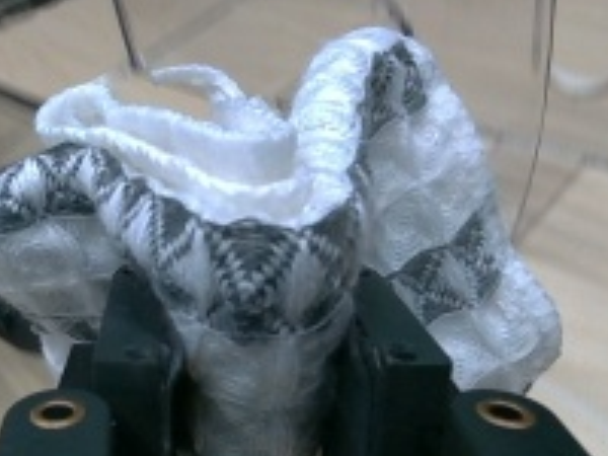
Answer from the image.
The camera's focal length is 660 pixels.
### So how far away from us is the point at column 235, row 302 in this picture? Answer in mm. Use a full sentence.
The z-distance from the camera to the point at column 235, row 302 is 72 mm.

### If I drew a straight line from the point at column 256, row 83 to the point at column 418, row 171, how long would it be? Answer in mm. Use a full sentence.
The real-world distance between the point at column 256, row 83 and the point at column 418, row 171 is approximately 344 mm.

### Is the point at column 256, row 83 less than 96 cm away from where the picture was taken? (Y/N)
Y

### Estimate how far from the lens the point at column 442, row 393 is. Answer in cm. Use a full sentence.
The distance between the lens and the point at column 442, row 393 is 7.5 cm.

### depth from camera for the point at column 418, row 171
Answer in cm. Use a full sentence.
The point at column 418, row 171 appears at a camera distance of 10.5 cm.

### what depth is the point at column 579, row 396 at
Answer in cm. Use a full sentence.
The point at column 579, row 396 appears at a camera distance of 24.8 cm.

